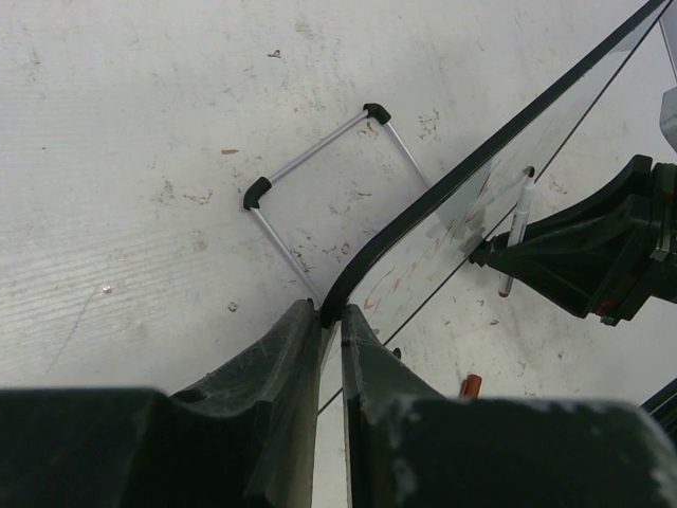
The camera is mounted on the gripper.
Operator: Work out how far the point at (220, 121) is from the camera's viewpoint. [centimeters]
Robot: Estimated at 32.7 cm.
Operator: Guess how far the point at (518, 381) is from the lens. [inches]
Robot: 16.7 in from the camera.
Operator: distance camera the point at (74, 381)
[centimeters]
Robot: The point at (74, 381) sits about 26.0 cm away.
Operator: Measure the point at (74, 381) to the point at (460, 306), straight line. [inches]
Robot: It comes to 11.8 in.
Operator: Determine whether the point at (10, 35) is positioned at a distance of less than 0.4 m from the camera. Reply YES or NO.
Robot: YES
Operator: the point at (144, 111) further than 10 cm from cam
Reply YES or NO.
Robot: YES
